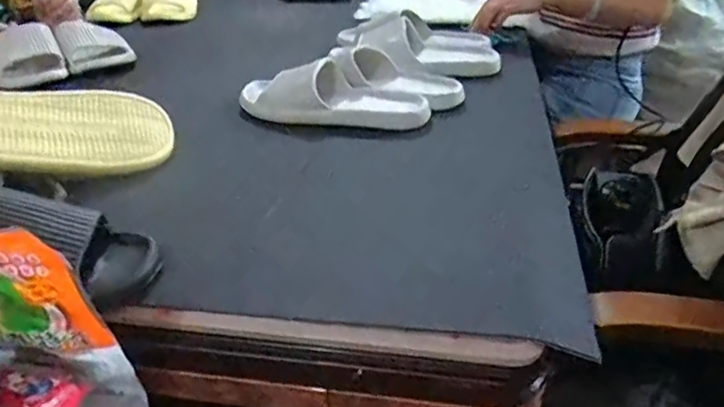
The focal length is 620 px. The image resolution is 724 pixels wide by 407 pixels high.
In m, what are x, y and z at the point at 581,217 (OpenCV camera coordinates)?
(0.380, 0.024, 1.073)

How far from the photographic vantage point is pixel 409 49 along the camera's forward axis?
1009 millimetres

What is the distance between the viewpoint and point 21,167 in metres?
0.635

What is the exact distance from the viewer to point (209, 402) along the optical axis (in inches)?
20.22

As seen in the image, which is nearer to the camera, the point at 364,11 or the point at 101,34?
the point at 101,34

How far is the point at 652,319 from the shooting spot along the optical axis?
68.9 cm

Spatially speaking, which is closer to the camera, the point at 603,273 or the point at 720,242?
the point at 720,242

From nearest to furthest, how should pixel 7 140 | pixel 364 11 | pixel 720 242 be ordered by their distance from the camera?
1. pixel 7 140
2. pixel 720 242
3. pixel 364 11

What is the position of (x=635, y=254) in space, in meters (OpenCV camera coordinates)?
(0.469, 0.088, 1.062)

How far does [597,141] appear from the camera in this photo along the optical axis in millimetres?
1245

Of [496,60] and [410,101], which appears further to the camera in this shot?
[496,60]

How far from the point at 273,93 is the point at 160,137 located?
181mm

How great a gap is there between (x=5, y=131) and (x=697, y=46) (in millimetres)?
2141

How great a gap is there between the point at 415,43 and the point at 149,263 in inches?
26.96

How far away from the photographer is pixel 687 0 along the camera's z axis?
1.945 meters

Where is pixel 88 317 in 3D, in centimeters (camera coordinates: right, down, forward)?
(-18.1, 7.5, 40.9)

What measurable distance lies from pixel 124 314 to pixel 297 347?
14.1 cm

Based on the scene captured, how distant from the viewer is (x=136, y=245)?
0.529 metres

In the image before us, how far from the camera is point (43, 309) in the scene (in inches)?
16.10

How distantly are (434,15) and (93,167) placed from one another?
1004mm

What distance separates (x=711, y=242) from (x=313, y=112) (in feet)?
1.822

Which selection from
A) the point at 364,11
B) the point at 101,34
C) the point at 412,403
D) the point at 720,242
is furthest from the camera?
the point at 364,11

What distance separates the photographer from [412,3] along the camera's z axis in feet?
4.862
